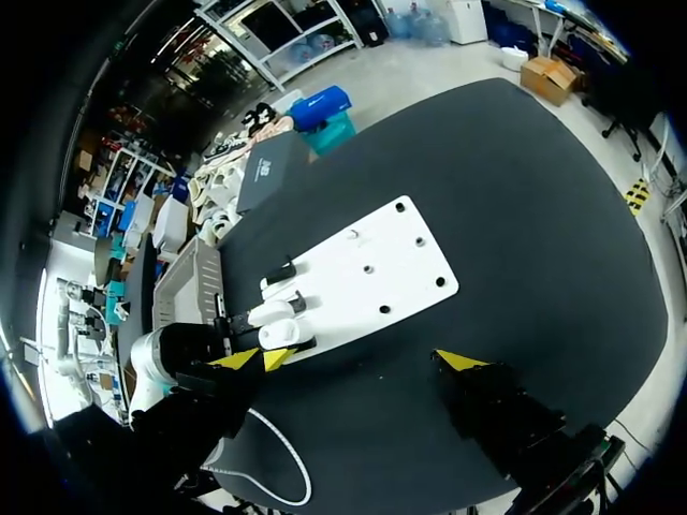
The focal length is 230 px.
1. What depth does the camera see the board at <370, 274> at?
~31.3 centimetres
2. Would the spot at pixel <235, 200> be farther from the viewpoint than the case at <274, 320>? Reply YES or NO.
YES
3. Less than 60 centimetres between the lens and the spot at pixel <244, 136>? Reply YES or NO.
NO
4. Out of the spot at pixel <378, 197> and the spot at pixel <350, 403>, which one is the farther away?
The spot at pixel <378, 197>
